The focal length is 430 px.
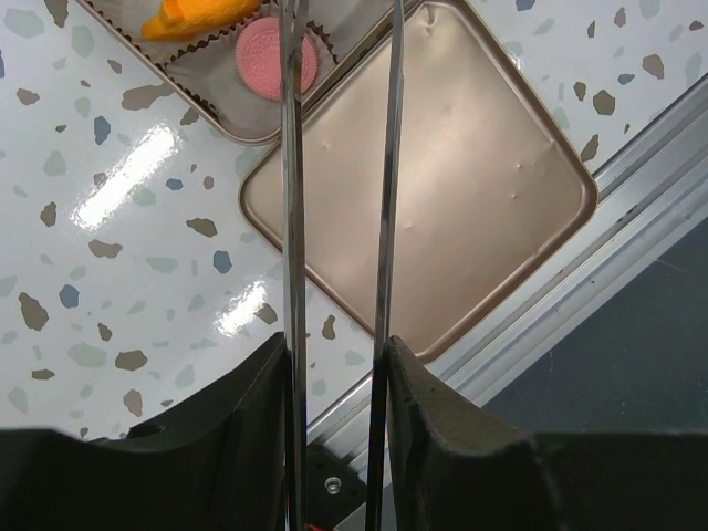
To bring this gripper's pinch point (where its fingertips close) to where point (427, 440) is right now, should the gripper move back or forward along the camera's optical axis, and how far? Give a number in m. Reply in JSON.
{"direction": "back", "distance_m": 0.084}

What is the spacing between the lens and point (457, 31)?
261mm

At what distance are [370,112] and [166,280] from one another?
0.563ft

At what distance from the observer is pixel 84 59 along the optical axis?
24.0cm

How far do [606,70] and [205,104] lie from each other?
0.856ft

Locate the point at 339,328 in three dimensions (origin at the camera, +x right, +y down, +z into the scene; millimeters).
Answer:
(-16, 43, 313)

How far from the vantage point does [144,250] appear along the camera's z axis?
27.6 cm

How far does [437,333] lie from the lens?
0.32m

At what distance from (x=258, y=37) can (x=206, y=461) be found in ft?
0.74

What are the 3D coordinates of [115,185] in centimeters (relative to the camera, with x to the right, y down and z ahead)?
(-15.0, -5.1, 26.2)

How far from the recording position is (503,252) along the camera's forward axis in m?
0.31

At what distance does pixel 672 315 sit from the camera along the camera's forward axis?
351mm

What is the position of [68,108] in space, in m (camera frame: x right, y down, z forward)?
(-0.169, -0.092, 0.246)

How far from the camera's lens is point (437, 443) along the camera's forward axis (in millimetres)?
60

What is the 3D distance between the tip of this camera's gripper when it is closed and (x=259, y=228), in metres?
0.15

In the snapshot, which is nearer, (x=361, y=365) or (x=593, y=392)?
(x=361, y=365)

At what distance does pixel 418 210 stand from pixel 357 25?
0.12m

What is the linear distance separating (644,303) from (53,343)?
43.8cm

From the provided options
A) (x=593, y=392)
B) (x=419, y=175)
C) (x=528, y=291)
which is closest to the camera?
(x=419, y=175)

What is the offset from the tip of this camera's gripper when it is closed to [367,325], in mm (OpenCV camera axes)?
(13, 16, 164)

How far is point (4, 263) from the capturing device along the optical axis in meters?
0.27

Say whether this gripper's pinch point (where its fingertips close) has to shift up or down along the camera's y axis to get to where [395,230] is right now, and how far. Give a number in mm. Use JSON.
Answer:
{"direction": "up", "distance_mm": 51}

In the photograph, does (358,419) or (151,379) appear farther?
(358,419)

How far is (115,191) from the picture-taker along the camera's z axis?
0.863 feet

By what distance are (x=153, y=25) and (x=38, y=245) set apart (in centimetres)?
15.3

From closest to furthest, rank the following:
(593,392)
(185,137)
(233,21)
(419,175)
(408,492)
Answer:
(408,492) < (233,21) < (185,137) < (419,175) < (593,392)

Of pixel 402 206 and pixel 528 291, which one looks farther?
pixel 528 291
